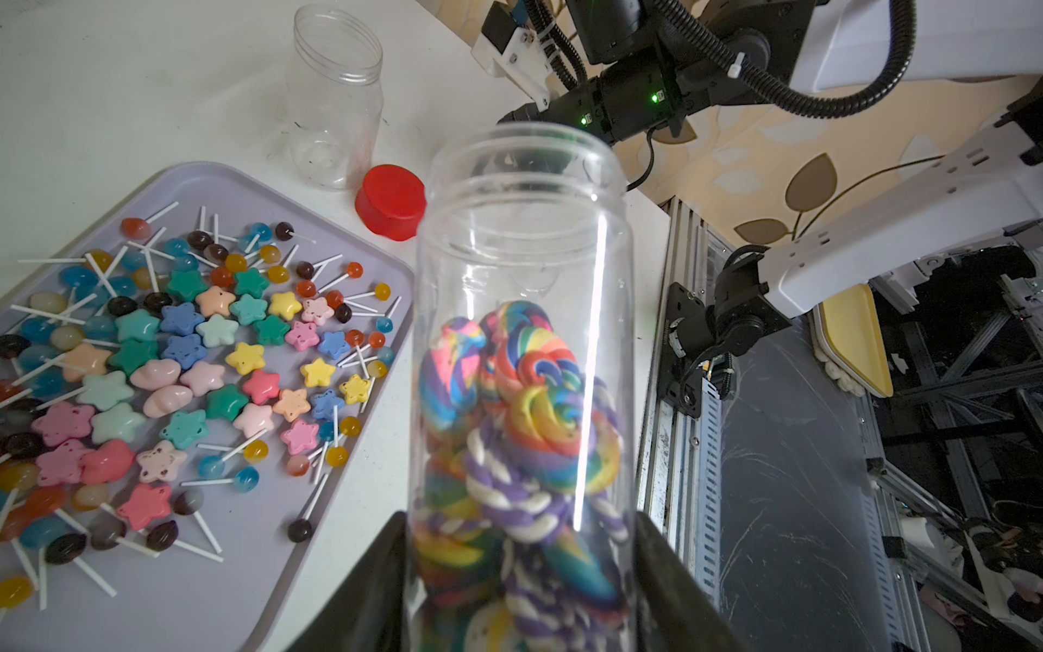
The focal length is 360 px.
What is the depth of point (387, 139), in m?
0.427
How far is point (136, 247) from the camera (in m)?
0.270
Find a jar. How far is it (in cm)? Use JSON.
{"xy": [334, 66], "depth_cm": 27.2}
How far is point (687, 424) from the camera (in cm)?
47.8
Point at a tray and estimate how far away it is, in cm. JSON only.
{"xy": [193, 603], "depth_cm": 22.1}
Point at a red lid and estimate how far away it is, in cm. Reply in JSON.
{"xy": [389, 200], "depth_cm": 36.3}
